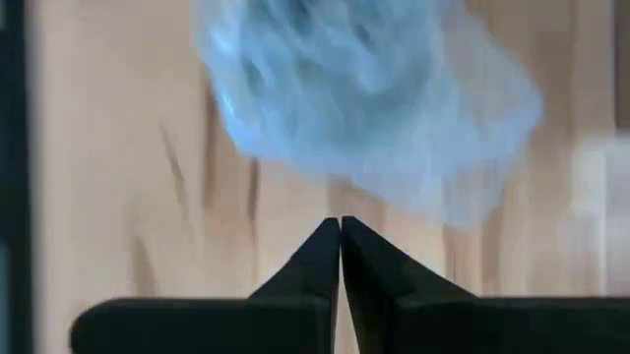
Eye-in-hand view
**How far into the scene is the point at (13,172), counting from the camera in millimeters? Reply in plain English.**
Maybe 192 millimetres.

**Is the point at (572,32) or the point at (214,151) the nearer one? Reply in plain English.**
The point at (214,151) is nearer.

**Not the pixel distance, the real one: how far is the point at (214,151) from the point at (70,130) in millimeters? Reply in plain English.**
The distance is about 87 millimetres.

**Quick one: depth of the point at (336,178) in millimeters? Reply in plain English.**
The camera is 233 millimetres from the point at (336,178).

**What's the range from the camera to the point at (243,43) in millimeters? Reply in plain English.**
217 millimetres from the camera.

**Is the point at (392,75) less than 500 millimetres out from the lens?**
yes

